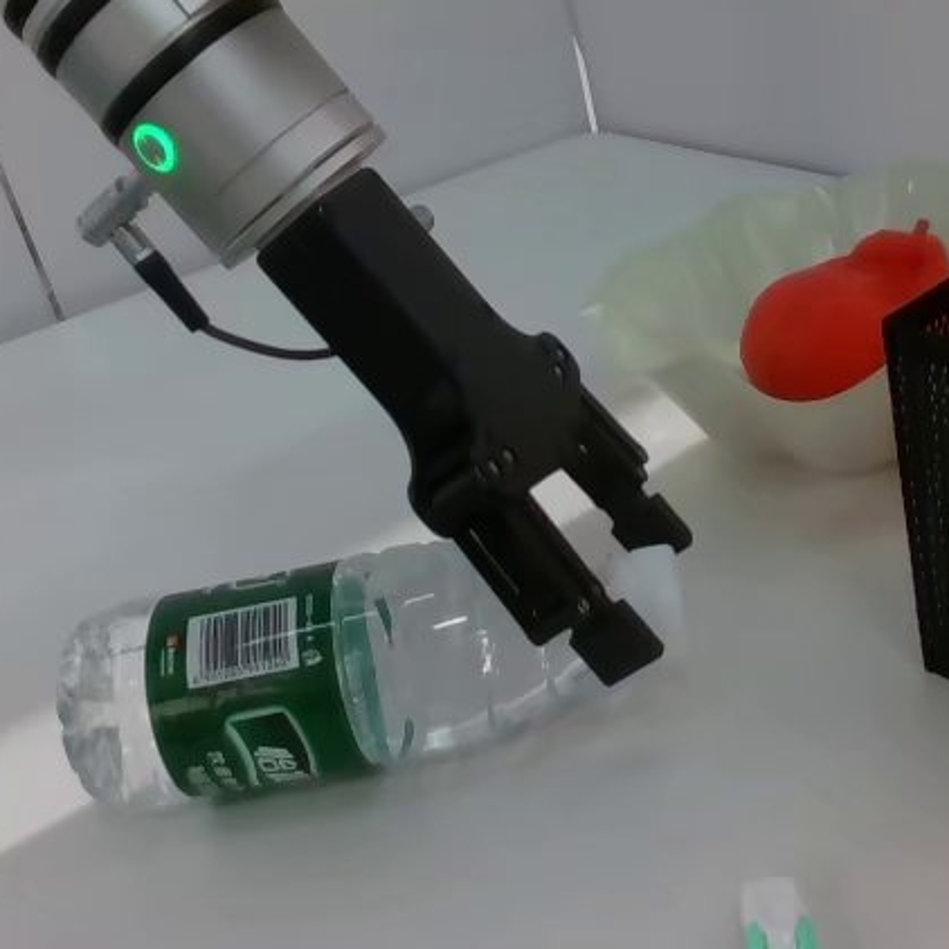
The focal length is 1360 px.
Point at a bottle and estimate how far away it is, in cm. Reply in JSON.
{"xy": [367, 662], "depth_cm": 37.1}
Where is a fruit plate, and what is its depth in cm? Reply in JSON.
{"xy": [669, 309], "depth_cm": 57.9}
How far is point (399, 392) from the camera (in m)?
0.337
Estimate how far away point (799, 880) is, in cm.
32.6
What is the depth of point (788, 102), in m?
0.797
